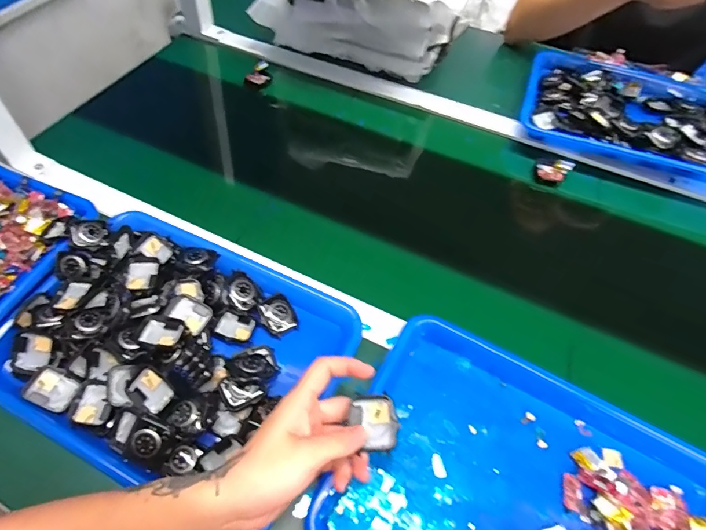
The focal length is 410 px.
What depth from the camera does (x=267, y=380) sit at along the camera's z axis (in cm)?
38.2

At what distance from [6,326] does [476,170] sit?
0.914 meters

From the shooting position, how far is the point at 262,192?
101.1cm

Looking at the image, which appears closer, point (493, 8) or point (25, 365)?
point (25, 365)

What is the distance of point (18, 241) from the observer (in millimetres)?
431

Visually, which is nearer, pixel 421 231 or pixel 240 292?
pixel 240 292

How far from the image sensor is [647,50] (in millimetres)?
859

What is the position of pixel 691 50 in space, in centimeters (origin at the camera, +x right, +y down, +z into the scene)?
(61.1, -39.2, 85.3)

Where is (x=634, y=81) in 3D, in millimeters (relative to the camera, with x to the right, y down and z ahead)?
(455, -300, 751)

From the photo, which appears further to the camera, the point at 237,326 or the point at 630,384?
the point at 630,384

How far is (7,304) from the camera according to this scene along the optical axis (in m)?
0.380

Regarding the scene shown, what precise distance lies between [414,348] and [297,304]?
0.448 feet

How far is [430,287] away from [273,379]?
2.290 feet

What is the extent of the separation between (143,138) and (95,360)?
53.9 centimetres

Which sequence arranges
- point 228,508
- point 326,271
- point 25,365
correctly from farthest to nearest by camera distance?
point 326,271
point 25,365
point 228,508

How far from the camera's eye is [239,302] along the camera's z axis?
1.402 ft

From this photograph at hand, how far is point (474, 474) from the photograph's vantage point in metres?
0.378

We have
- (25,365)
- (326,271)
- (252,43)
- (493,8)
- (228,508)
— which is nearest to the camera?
(228,508)

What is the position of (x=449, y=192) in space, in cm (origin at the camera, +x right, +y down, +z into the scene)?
(21.8, -17.0, 101.1)

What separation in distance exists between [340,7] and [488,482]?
0.665 m

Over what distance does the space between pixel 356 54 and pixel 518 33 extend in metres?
0.332

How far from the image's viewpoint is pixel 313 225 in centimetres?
103.1

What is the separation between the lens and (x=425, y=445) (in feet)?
1.272
